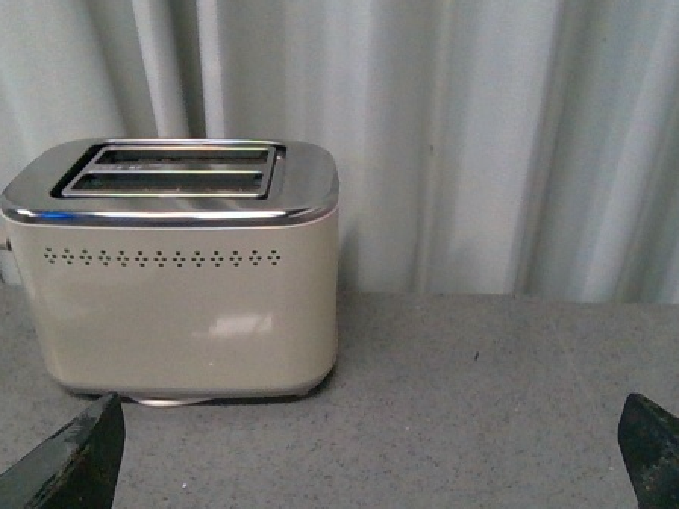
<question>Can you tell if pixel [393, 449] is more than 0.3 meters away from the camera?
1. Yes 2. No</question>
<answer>1</answer>
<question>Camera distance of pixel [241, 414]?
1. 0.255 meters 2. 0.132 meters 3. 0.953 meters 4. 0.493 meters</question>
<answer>4</answer>
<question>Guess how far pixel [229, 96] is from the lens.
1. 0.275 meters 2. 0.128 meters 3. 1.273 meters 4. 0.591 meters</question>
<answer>4</answer>
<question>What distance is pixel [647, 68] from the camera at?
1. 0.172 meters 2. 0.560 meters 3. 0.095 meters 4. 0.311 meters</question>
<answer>2</answer>
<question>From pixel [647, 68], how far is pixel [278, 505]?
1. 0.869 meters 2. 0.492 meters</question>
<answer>2</answer>
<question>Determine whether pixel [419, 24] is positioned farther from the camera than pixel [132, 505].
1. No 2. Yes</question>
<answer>2</answer>
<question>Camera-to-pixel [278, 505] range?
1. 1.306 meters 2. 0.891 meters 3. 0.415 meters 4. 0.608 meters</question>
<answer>3</answer>
